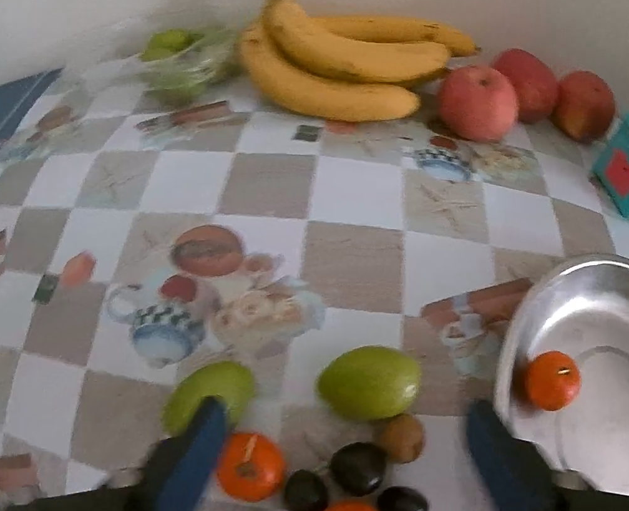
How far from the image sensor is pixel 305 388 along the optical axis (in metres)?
0.205

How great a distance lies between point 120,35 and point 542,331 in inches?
19.97

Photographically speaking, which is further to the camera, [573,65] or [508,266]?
[573,65]

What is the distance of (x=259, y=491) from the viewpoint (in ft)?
0.506

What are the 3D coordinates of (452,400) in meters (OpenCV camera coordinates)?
(0.079, 0.083, 0.199)

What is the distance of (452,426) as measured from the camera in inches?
7.52

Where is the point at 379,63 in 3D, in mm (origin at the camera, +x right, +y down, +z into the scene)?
(49, -156, 279)

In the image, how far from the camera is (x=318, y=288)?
0.235m

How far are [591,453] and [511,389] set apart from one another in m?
0.079

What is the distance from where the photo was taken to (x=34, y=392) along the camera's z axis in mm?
196

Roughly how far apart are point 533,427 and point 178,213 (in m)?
0.278

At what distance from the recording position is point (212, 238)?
0.254 meters

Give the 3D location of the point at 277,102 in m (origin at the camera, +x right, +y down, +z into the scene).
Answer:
(-0.033, -0.133, 0.312)

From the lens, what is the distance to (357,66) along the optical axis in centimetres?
28.0

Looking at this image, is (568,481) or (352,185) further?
(352,185)

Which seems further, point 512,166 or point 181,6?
point 181,6

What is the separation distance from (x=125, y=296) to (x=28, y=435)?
4.77 inches

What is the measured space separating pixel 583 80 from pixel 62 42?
0.628 meters

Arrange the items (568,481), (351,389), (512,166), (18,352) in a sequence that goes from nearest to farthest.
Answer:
1. (568,481)
2. (351,389)
3. (18,352)
4. (512,166)

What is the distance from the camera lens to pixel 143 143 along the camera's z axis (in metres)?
0.304

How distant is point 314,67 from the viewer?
292mm

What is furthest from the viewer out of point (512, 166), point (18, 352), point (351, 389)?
point (512, 166)

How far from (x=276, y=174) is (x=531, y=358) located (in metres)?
0.219
